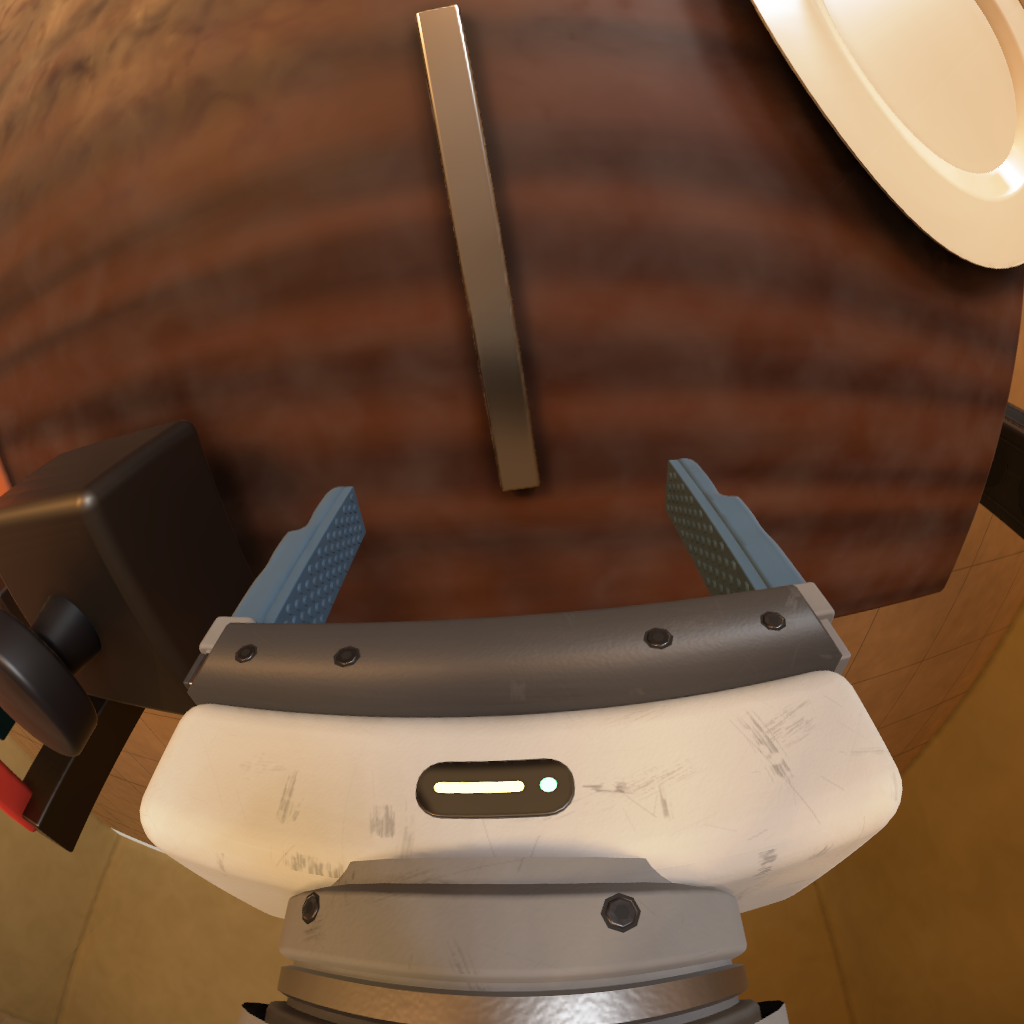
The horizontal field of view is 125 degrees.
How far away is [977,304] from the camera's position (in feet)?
0.517

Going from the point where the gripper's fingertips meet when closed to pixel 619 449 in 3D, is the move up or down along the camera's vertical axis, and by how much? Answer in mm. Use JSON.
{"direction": "up", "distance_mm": 23}

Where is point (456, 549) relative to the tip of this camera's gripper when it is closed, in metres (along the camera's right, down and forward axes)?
(-0.028, 0.025, 0.075)

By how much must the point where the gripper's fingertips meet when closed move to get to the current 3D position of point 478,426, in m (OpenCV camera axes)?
(-0.015, -0.033, 0.042)

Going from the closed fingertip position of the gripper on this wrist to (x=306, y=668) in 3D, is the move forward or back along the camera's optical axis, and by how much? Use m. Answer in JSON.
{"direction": "back", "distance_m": 0.095}

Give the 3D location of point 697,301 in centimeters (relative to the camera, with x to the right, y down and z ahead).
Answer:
(7.9, -9.0, 17.6)

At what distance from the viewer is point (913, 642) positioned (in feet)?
4.710

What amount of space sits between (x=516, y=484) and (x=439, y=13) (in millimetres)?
212

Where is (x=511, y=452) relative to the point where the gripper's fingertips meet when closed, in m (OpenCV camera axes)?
(0.000, -0.021, 0.039)

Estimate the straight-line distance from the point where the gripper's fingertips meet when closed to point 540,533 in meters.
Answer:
0.073

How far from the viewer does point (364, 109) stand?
13.3 cm

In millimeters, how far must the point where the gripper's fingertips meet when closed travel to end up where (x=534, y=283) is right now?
88

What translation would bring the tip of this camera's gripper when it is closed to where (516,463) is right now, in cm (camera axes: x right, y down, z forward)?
(0.2, -1.6, 4.2)

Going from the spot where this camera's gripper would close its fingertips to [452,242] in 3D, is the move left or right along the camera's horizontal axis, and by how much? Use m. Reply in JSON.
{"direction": "left", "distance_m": 0.023}

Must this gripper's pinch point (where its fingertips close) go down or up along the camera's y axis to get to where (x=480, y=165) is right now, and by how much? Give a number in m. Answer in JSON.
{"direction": "up", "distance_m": 0.125}

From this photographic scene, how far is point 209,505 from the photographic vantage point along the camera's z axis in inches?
7.27

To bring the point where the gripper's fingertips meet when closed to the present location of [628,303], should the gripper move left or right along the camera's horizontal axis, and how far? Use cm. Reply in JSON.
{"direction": "right", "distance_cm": 4.9}

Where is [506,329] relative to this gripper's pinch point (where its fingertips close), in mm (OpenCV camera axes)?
(-2, -67, 12)

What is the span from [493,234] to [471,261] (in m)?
0.014
